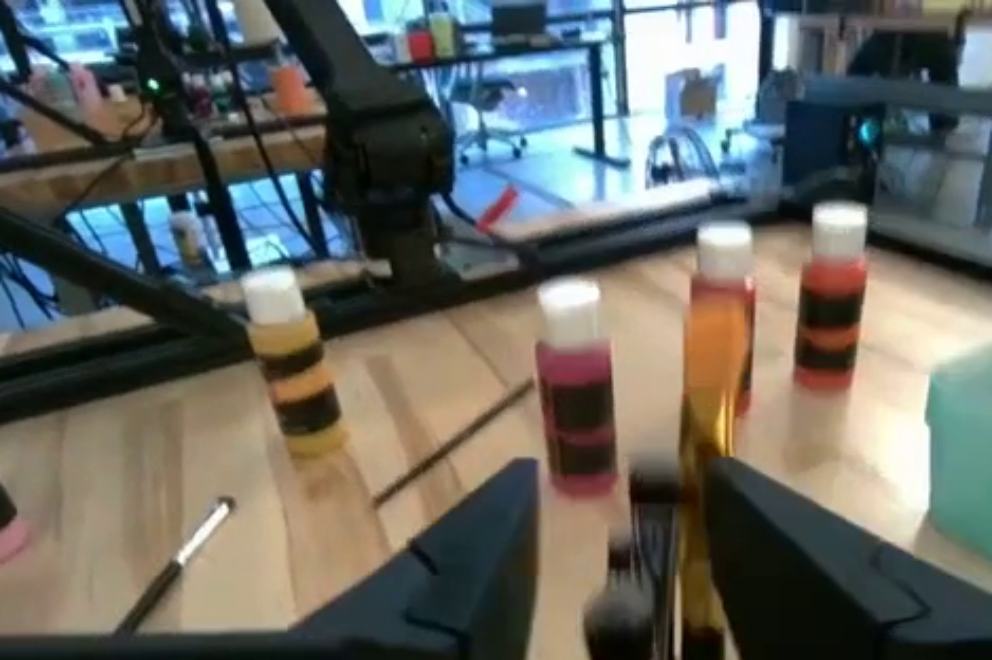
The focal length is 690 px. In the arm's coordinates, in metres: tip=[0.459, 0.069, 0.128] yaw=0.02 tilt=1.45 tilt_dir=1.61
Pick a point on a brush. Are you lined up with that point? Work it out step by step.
Brush: pixel (620, 627)
Where the gripper would land if lowered vertically: (641, 520)
Offset right in the picture ≈ -0.005 m
Offset up in the picture ≈ -0.012 m
Picture right, in the arm's axes = (cos(yaw), sin(yaw)) = (cos(0.02), sin(0.02)) = (1.000, 0.020)
Picture up, in the arm's axes = (-sin(yaw), cos(yaw)) = (-0.020, 1.000)
Move = offset right × picture right + offset up × picture up = -0.005 × (1.000, 0.020) + (-0.012) × (-0.020, 1.000) = (-0.005, -0.012) m
Target = tip + move = (0.459, 0.069) + (-0.005, -0.012) = (0.454, 0.057) m
Length of the move = √((-0.005)² + (-0.012)²) = 0.013 m
Lined up (within 0.02 m)? 0.013 < 0.02, so yes
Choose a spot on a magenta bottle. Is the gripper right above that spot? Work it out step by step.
Magenta bottle: pixel (572, 347)
Where the gripper would land if lowered vertically: (641, 520)
Offset right in the picture ≈ -0.019 m
Offset up in the picture ≈ 0.175 m
Picture right, in the arm's axes = (cos(yaw), sin(yaw)) = (cos(0.02), sin(0.02)) = (1.000, 0.020)
Picture up, in the arm's axes = (-sin(yaw), cos(yaw)) = (-0.020, 1.000)
Move = offset right × picture right + offset up × picture up = -0.019 × (1.000, 0.020) + 0.175 × (-0.020, 1.000) = (-0.022, 0.175) m
Target = tip + move = (0.459, 0.069) + (-0.022, 0.175) = (0.437, 0.244) m
Length of the move = √((-0.022)² + 0.175²) = 0.176 m
Lined up (within 0.02 m)? 0.176 ≥ 0.02, so no
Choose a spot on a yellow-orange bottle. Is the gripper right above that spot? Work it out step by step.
Yellow-orange bottle: pixel (286, 337)
Where the gripper would land if lowered vertically: (641, 520)
Offset right in the picture ≈ -0.165 m
Offset up in the picture ≈ 0.223 m
Picture right, in the arm's axes = (cos(yaw), sin(yaw)) = (cos(0.02), sin(0.02)) = (1.000, 0.020)
Picture up, in the arm's axes = (-sin(yaw), cos(yaw)) = (-0.020, 1.000)
Move = offset right × picture right + offset up × picture up = -0.165 × (1.000, 0.020) + 0.223 × (-0.020, 1.000) = (-0.169, 0.220) m
Target = tip + move = (0.459, 0.069) + (-0.169, 0.220) = (0.290, 0.289) m
Length of the move = √((-0.169)² + 0.220²) = 0.277 m
Lined up (within 0.02 m)? 0.277 ≥ 0.02, so no
